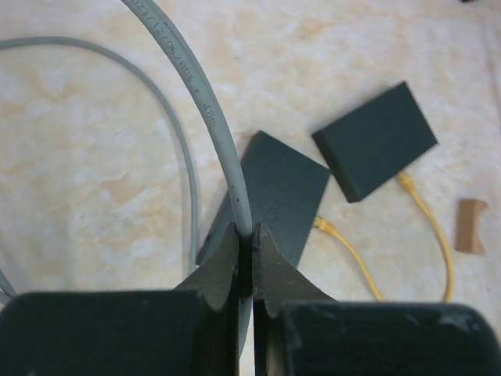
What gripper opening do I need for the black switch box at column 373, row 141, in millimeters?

97

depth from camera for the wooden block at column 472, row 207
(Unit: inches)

18.5

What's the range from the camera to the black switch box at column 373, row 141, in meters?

0.422

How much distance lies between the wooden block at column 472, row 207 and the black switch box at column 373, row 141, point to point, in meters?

0.186

